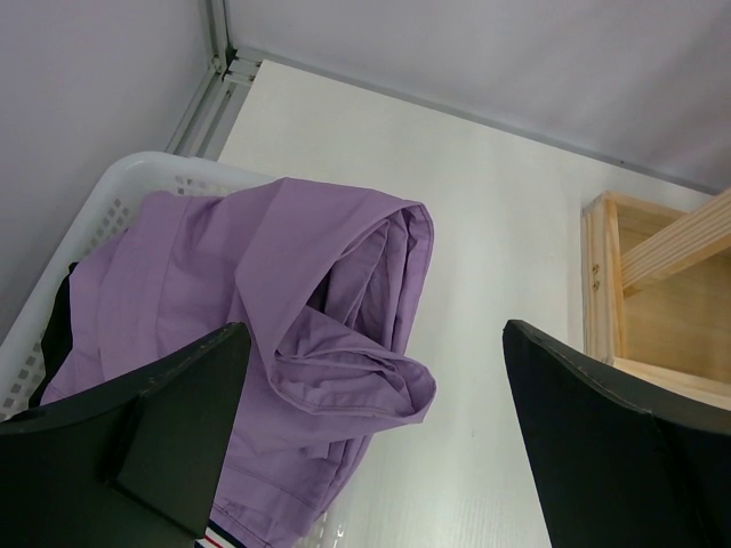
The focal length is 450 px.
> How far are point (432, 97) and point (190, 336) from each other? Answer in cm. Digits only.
51.1
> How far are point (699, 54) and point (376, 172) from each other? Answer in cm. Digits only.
40.8
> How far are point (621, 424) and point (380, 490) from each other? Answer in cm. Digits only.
38.7
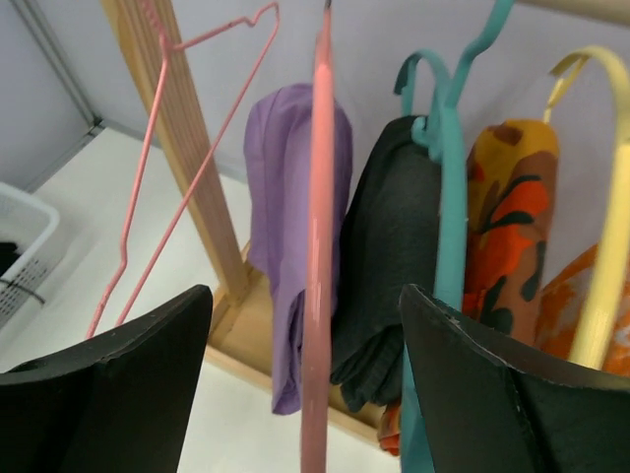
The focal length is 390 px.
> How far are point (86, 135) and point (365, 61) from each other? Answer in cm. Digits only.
73.2
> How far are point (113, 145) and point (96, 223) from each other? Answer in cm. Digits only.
21.1
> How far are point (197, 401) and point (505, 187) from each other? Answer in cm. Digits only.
51.2
